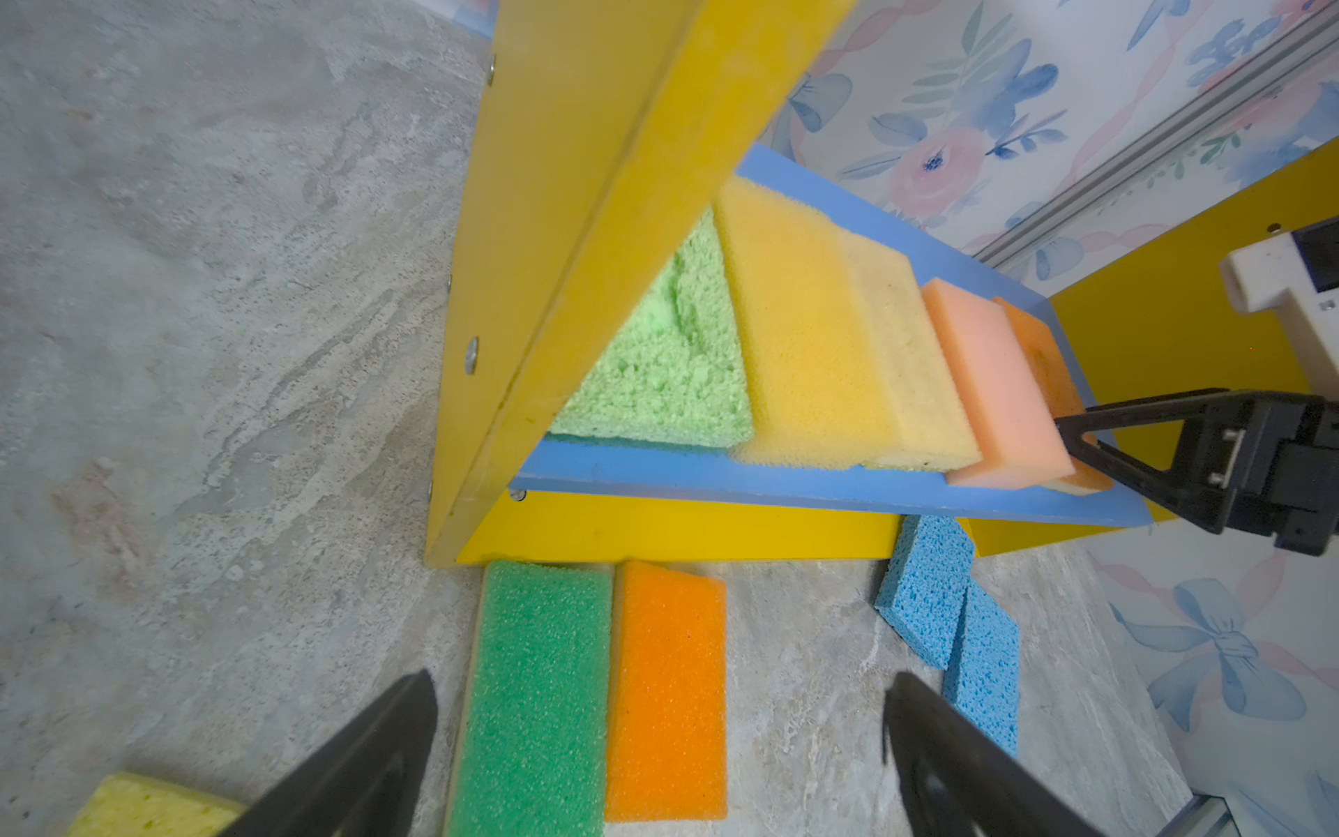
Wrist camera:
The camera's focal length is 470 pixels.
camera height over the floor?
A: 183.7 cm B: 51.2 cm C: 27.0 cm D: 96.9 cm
C
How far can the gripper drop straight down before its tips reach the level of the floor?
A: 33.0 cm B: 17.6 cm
B
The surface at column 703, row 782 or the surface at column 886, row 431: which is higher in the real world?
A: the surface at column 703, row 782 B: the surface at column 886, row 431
B
